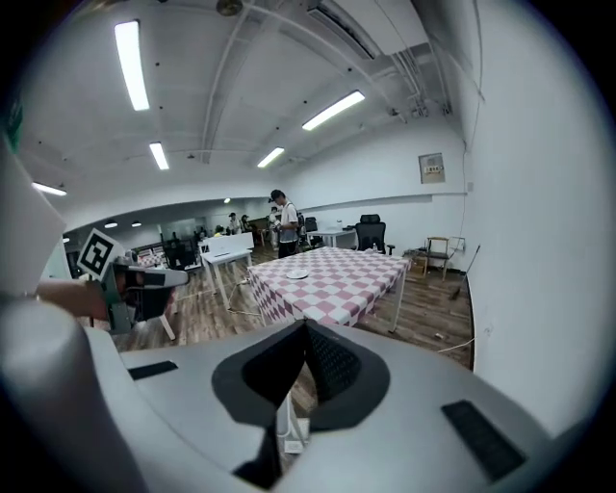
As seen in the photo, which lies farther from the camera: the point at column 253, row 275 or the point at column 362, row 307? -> the point at column 253, row 275
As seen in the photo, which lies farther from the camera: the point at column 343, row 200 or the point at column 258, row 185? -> the point at column 258, row 185
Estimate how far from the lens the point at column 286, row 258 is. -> about 4.6 ft
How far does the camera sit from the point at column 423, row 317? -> about 4.1 ft
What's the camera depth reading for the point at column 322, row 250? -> about 5.2 ft
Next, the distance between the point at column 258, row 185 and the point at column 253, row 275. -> about 14.7 ft
